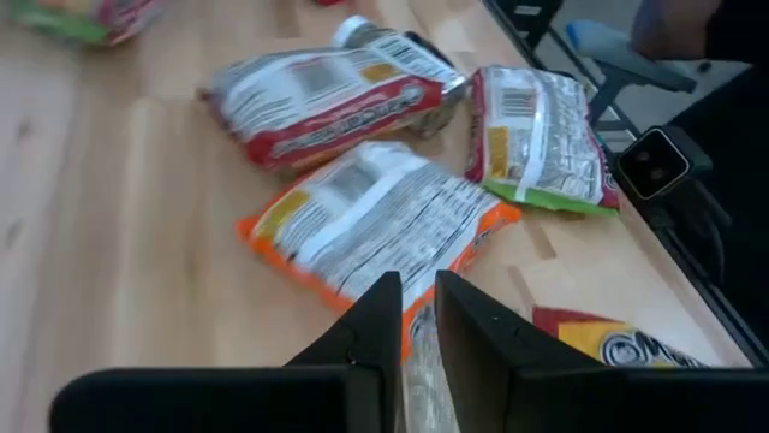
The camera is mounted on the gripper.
Would it be false to say the green-edged packet at <536, 137> is to the right of the orange-edged packet at <374, 223> from the camera's view?

no

If the image is revealed gradually from the bottom up, which of the orange-edged packet at <374, 223> or the green-edged packet at <536, 137> appears first?

the orange-edged packet

Does a push to the right in the image carry the orange-edged packet at <374, 223> away from or toward the green-edged packet at <536, 137>?

toward

